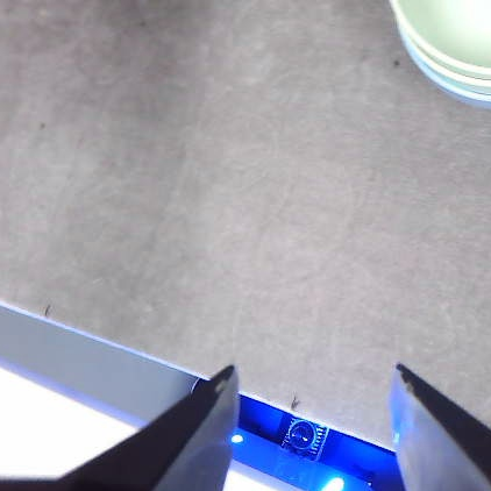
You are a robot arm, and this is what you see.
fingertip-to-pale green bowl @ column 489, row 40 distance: 31.1 centimeters
